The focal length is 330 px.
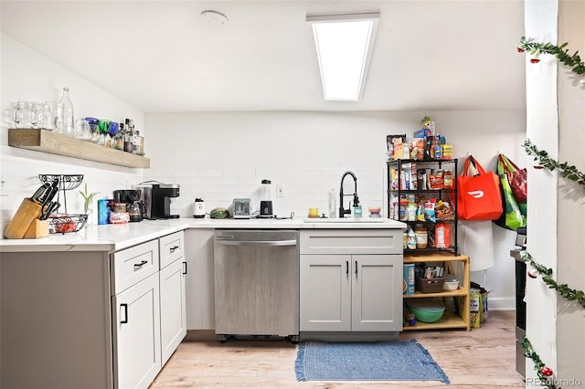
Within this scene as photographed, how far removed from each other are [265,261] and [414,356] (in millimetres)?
1268

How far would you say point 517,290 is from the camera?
6.81 ft

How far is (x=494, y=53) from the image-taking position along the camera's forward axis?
2.10 metres

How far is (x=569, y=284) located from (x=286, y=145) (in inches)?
97.8

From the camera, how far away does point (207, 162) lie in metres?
3.26

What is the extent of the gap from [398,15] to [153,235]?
1808 mm

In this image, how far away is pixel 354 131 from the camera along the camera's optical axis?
3.25m

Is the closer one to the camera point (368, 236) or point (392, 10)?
point (392, 10)

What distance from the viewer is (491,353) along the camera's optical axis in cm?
241

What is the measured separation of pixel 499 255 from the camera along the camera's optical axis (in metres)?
3.28

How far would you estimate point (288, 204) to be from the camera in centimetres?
325

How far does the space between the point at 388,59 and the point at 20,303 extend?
243 centimetres

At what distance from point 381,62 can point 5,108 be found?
2.20 meters

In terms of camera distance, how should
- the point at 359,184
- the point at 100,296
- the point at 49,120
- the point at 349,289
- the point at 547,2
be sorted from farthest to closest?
the point at 359,184, the point at 349,289, the point at 49,120, the point at 100,296, the point at 547,2

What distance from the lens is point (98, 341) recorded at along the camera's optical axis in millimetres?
1564

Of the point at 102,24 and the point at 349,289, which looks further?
the point at 349,289

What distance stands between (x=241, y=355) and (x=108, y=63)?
87.4 inches

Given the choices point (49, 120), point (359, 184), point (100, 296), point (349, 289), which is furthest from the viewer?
point (359, 184)

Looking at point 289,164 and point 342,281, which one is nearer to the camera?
point 342,281

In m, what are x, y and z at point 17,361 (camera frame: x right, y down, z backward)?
(-1.28, 0.78, -1.54)

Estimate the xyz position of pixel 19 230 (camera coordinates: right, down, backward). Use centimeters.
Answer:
(-138, 18, -168)

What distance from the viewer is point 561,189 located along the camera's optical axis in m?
1.12

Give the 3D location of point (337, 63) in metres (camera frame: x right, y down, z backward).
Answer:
(0.31, -0.90, -2.27)
